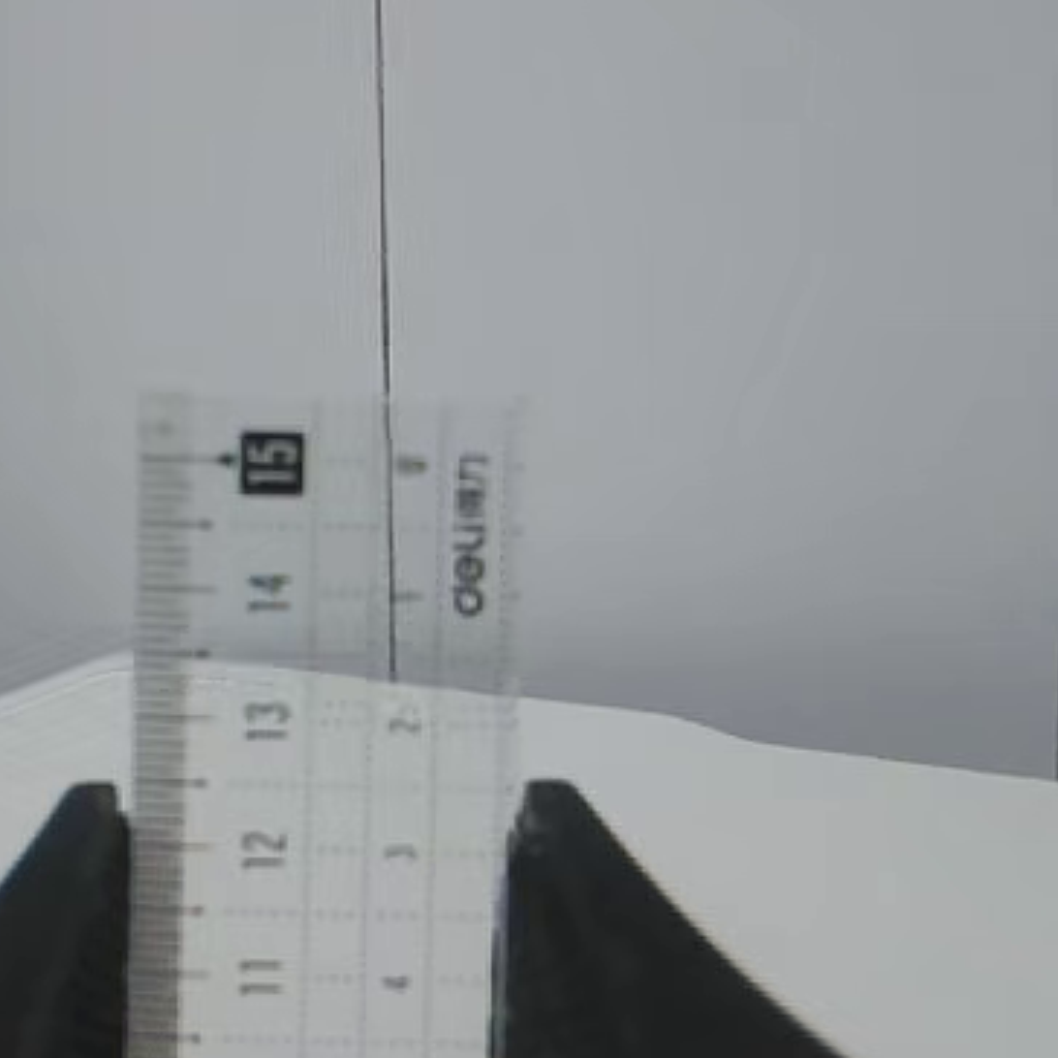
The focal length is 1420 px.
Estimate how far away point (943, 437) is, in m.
0.80
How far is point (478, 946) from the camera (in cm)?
10.8
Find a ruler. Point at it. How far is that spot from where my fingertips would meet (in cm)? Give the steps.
Where the fingertips would meet: at (312, 822), depth ≈ 12.1 cm
Ruler: at (329, 591), depth ≈ 10.3 cm
Forward = object depth - fingertip depth = 10.3 - 12.1 = -1.8 cm
Right of the fingertips ≈ 0.1 cm
Down from the fingertips ≈ -2.1 cm
Straight-line distance = sqrt(forward^2 + right^2 + down^2) = sqrt((-1.8)^2 + 0.1^2 + (-2.1)^2) = 2.8 cm
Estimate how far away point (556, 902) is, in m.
0.10
